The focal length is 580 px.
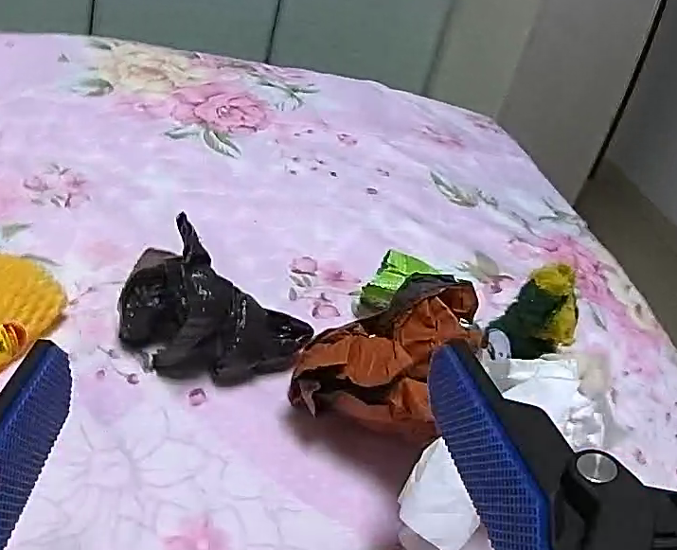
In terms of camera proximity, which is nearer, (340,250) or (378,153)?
(340,250)

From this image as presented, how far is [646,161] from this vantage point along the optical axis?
225.2cm

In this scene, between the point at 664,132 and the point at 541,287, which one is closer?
the point at 541,287

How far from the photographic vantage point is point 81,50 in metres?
0.442

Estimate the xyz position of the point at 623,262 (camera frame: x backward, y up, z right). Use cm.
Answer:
(-194.2, 1.6, 103.9)

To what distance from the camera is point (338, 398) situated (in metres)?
0.224

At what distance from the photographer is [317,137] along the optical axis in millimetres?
443

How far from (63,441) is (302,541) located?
0.321 feet

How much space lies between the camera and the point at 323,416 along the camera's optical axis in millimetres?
253

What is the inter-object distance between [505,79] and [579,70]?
0.164 meters

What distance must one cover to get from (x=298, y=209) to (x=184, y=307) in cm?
15.8

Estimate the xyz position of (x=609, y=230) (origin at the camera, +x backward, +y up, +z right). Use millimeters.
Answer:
(-2101, 142, 1061)

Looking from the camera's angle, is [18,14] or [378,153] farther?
[18,14]

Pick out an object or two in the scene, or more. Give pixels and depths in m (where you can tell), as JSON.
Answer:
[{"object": "black bag", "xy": [199, 312], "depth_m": 0.222}, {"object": "brown wrapper", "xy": [388, 360], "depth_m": 0.213}, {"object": "green-yellow wrapper", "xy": [399, 277]}, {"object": "pink floral tablecloth", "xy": [151, 161], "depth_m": 0.357}]

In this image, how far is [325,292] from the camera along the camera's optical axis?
12.47 inches

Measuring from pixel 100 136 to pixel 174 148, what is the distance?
0.168 feet

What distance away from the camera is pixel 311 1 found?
1.065 m

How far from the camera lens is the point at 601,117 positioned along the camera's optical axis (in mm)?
1129
